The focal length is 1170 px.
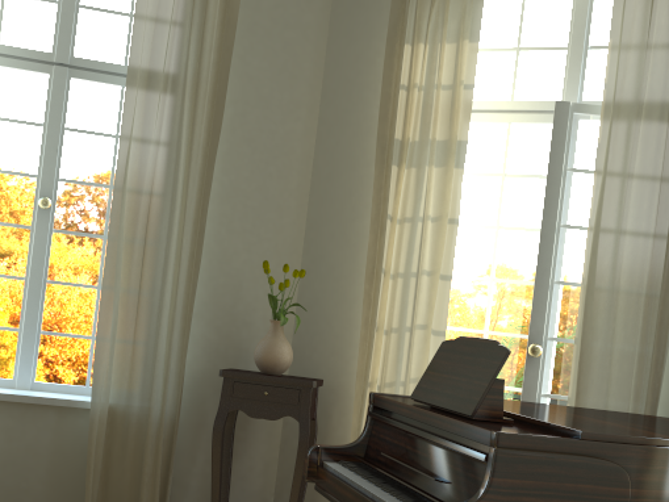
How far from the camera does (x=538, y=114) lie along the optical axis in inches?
250

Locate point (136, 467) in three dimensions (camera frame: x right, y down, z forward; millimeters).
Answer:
(-1067, 1164, 6261)

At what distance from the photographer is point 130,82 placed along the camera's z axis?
6311 mm

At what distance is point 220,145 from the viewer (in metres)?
6.59

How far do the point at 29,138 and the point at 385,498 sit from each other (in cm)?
360

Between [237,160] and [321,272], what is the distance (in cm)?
78

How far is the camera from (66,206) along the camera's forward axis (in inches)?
264

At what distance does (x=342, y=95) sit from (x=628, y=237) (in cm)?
195

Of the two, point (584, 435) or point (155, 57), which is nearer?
point (584, 435)

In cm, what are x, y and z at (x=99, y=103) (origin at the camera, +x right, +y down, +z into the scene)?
(-134, -84, 676)

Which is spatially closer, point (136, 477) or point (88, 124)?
point (136, 477)

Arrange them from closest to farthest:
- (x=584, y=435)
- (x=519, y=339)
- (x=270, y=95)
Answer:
(x=584, y=435)
(x=519, y=339)
(x=270, y=95)

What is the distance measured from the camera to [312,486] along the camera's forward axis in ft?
21.2

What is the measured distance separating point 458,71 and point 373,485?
8.55ft

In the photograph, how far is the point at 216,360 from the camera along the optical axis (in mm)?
6540

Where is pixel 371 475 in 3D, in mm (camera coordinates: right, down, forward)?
(144, 878, 4522)

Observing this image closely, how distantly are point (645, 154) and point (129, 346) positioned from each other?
2.87 metres

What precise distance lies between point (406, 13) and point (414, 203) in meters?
1.03

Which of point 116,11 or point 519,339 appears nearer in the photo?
point 519,339

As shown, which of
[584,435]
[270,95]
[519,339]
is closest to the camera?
[584,435]

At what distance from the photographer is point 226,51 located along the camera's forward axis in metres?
6.43

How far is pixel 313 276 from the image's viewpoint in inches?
261

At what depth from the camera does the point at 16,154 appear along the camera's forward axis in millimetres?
6644
